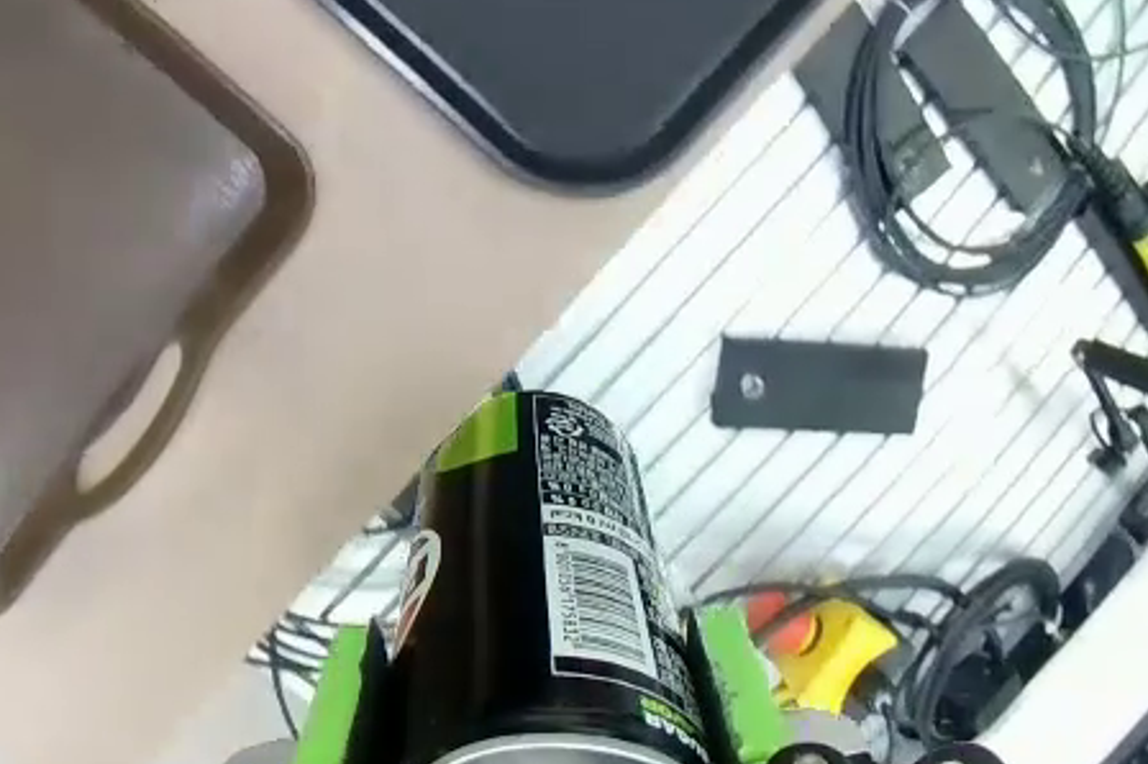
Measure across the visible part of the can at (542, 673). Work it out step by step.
Physical span ≈ 4.2 cm
Edge pixels: (393, 705), (681, 644)
Span in pixels = √((681 − 393)² + (705 − 644)²) = 294 px
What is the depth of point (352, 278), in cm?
39.5
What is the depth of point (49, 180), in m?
0.36
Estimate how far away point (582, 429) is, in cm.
18.3
